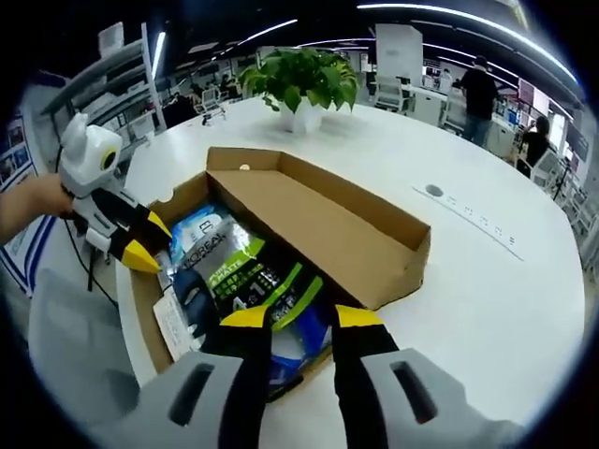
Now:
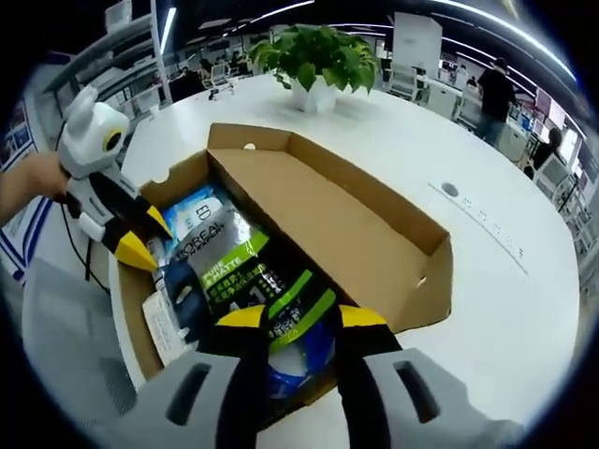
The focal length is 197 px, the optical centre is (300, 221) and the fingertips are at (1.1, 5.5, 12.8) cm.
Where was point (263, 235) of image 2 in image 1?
[260, 240]
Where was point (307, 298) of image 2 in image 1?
[300, 287]
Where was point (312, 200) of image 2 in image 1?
[302, 210]
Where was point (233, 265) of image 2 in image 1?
[235, 266]
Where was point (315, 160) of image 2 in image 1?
[305, 176]
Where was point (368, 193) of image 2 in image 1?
[353, 200]
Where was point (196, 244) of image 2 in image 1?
[201, 253]
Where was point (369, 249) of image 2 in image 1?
[354, 246]
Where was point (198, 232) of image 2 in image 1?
[203, 243]
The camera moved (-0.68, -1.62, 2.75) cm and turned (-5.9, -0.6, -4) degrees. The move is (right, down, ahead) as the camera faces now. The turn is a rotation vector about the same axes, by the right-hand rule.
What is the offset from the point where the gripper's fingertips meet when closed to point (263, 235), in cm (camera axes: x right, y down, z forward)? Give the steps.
Same point in image 1: (260, 240)
Lens distortion: small
Corrected for the turn = (260, 240) rotated by (5.9, 0.6, 4) degrees = (262, 217)
Parallax in y = 217 - 235 = -18 px
Pixels from centre = 217 - 221 = -4 px
Depth = (focal length × move down - pixels from centre × move ahead) / parallax = (197 × (-1.62) - (-4) × 2.75) / (-18) = (-319.14 - (-11)) / (-18) = -308.14 / (-18) = 17.1 cm
Right of the camera = (x - centre x) × depth / focal length = (263 - 300) × 17.1 / 197 = -3.2 cm
Down from the camera = (y - centre y) × depth / focal length = (235 - 221) × 17.1 / 197 = 1.2 cm
From the fingertips = (right, down, depth) - fingertips = (-3.2, 1.2, 17.1) - (1.1, 5.5, 12.8) = (-4.3, -4.3, 4.3) cm
Is that point where the fingertips would close? no
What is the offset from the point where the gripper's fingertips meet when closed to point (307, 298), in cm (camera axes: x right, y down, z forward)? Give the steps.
Same point in image 1: (300, 287)
Lens distortion: small
Corrected for the turn = (300, 287) rotated by (5.9, 0.6, 4) degrees = (298, 265)
Parallax in y = 265 - 298 = -33 px
Pixels from centre = 265 - 221 = 44 px
Depth = (focal length × move down - pixels from centre × move ahead) / parallax = (197 × (-1.62) - 44 × 2.75) / (-33) = (-319.14 - 121) / (-33) = -440.14 / (-33) = 13.3 cm
Right of the camera ≈ 0.5 cm
Down from the camera ≈ 5.5 cm
From the fingertips = (right, down, depth) - fingertips = (0.5, 5.5, 13.3) - (1.1, 5.5, 12.8) = (-0.6, 0.0, 0.5) cm
Is that point where the fingertips would close? maybe
